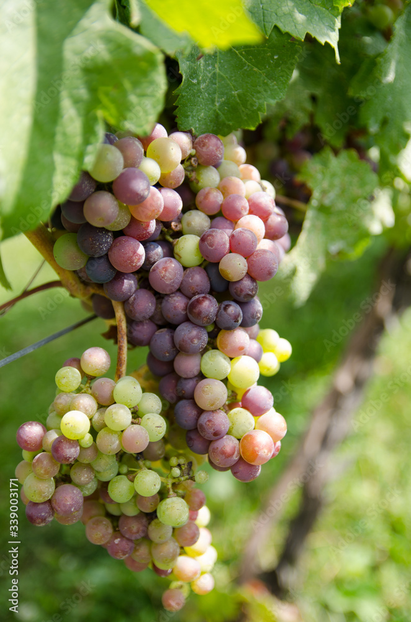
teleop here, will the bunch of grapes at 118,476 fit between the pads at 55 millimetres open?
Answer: No
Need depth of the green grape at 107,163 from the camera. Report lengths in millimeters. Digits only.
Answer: 231
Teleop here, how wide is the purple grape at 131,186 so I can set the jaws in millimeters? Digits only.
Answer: 14
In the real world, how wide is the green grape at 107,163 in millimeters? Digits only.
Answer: 14
